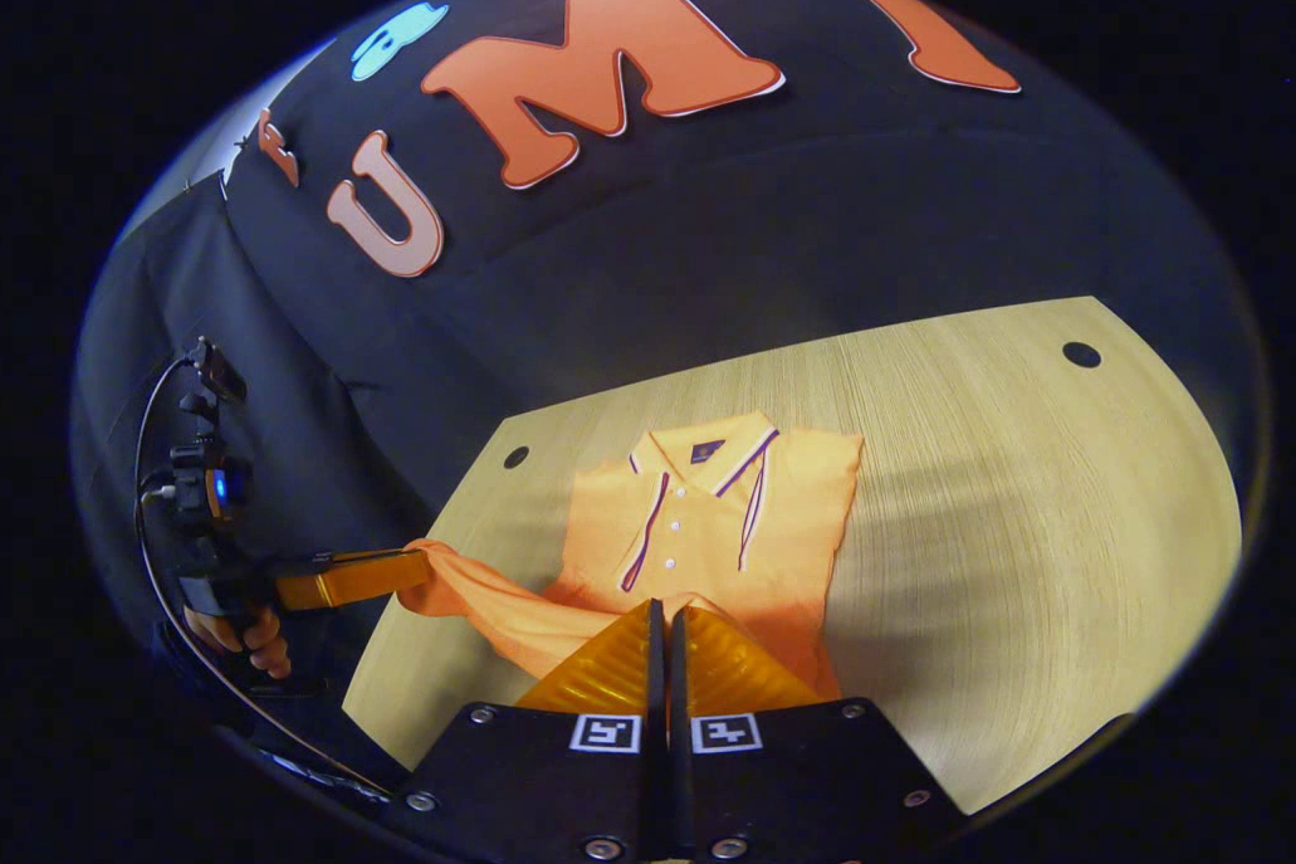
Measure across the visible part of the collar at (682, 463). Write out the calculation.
Real size ≈ 13.8 cm
Edges: (638, 472), (763, 448)
Size in pixels = sqrt((763 - 638)^2 + (472 - 448)^2) = 127 px
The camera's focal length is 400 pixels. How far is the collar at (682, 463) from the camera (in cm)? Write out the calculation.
Depth = focal length * real size / size in pixels = 400 * 13.8 / 127 = 43.5 cm
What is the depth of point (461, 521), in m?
0.550
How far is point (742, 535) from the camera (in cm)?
32.5
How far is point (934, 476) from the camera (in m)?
0.281
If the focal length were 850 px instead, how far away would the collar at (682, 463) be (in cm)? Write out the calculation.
Depth = focal length * real size / size in pixels = 850 * 13.8 / 127 = 92.4 cm
